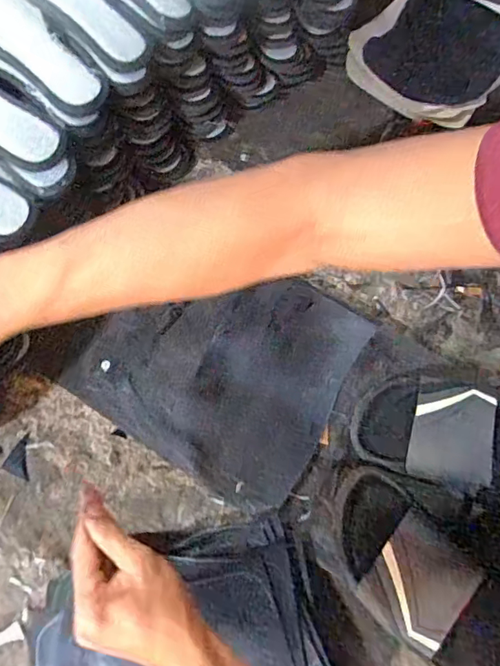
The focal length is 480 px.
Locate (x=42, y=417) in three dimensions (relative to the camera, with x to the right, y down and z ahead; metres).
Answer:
(-0.264, 0.101, 0.600)

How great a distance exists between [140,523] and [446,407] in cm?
36.7

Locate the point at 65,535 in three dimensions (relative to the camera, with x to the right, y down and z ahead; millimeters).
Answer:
(-215, 222, 573)

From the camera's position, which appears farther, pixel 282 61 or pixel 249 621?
pixel 282 61

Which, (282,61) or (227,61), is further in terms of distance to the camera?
(282,61)

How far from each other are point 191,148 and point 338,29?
29.0cm

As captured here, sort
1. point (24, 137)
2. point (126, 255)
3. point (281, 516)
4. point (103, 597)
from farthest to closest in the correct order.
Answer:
point (281, 516), point (24, 137), point (103, 597), point (126, 255)

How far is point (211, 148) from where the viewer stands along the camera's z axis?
2.242 feet

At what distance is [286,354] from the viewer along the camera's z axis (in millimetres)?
656

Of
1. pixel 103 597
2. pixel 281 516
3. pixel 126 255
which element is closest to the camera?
pixel 126 255

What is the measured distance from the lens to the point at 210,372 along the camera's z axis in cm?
63.7

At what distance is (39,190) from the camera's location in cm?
45.6

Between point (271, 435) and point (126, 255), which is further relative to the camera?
point (271, 435)

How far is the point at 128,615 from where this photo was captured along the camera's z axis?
1.232ft

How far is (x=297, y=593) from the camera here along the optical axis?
1.797ft

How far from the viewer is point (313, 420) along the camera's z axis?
627 mm

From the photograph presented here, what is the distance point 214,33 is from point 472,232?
0.467 meters

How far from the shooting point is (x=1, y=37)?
0.456 meters

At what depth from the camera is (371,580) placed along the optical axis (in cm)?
55.8

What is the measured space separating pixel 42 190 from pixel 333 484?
0.457m

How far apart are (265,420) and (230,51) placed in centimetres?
48.5

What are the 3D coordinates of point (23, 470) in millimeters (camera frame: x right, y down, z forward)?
(-275, 158, 582)

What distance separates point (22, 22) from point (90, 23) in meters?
0.082
